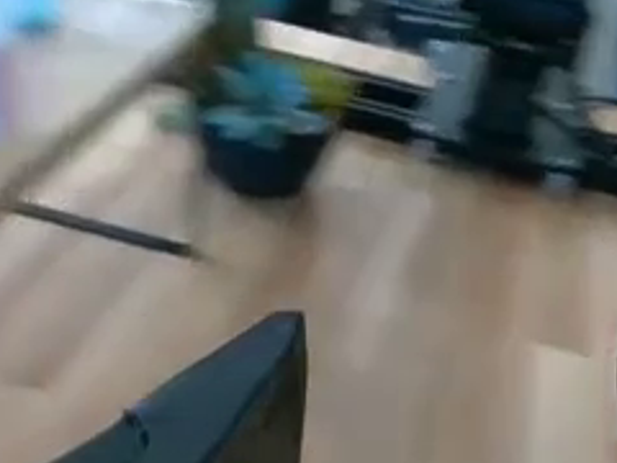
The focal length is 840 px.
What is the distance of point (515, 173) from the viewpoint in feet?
2.084

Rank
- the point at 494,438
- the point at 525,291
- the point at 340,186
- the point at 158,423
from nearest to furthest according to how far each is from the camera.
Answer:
1. the point at 158,423
2. the point at 494,438
3. the point at 525,291
4. the point at 340,186

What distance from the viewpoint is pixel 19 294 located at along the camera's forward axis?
462 millimetres

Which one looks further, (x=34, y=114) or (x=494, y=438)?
(x=494, y=438)

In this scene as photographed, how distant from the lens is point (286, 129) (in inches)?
20.11

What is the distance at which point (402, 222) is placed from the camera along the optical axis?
0.568 meters

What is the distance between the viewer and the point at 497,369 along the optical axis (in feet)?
1.489

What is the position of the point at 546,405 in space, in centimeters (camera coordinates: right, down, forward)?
(12.7, 9.2, 43.2)

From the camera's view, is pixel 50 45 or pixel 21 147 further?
pixel 50 45

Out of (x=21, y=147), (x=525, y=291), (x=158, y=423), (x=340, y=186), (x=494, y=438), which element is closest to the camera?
(x=158, y=423)

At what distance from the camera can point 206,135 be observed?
51.6cm

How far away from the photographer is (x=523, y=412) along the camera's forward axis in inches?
16.80

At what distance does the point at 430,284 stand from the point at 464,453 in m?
0.135

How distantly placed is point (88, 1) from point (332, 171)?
241 millimetres

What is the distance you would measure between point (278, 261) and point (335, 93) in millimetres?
116

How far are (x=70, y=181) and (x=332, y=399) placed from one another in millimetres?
245

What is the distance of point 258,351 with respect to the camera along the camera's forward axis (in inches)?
3.66

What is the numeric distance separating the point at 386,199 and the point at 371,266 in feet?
0.273

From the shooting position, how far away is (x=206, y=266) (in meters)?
0.502

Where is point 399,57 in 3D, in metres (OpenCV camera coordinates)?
(0.089, -0.166, 0.791)

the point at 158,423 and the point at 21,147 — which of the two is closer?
the point at 158,423

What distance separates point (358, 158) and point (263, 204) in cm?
10.4

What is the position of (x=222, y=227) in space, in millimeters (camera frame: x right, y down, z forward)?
(-52, -3, 537)
